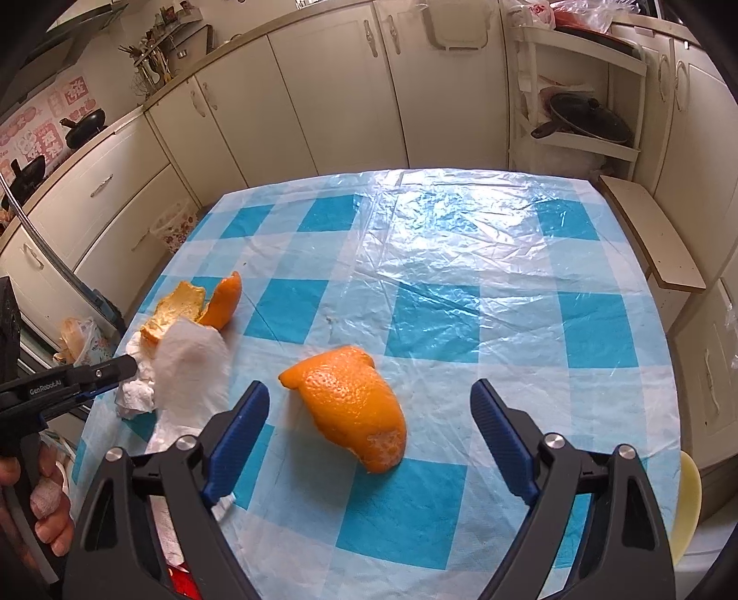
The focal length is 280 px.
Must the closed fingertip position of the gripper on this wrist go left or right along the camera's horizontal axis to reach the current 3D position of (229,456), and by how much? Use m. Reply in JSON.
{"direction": "left", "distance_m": 0.046}

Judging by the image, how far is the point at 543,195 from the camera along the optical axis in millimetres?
221

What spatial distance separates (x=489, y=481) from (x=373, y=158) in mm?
1059

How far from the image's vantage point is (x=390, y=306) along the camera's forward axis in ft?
0.616

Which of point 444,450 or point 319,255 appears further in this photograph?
point 319,255

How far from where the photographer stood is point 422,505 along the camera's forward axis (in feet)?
0.368

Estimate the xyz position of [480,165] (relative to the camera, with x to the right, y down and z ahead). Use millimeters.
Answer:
(395, -517, 865)

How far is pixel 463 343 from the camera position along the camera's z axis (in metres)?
0.160

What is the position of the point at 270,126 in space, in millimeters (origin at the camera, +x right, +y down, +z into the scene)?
(-385, -711, 887)

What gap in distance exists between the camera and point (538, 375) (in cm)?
13.6

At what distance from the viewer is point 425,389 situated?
0.489 ft

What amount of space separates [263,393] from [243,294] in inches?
5.56

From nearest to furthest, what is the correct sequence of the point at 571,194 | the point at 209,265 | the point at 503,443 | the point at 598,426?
the point at 503,443, the point at 598,426, the point at 571,194, the point at 209,265

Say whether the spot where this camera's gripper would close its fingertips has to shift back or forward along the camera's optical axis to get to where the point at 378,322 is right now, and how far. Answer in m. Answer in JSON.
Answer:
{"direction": "forward", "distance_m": 0.053}

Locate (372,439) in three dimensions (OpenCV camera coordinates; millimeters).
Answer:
(1, 59, 119)

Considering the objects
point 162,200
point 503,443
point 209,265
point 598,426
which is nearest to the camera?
point 503,443

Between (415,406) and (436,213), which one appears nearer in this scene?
(415,406)

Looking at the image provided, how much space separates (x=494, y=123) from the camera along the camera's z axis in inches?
28.42

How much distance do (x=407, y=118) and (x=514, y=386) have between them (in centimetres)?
94.3

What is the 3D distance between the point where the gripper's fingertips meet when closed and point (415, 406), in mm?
32

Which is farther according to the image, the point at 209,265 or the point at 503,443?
the point at 209,265

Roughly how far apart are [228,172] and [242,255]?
114.1 centimetres

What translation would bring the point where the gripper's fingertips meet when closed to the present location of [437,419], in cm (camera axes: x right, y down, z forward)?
(3.4, 2.1, 0.8)

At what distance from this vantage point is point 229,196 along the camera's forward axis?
359mm

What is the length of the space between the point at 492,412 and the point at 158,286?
0.356 meters

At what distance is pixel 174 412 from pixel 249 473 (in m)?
0.066

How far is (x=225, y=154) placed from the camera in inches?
39.57
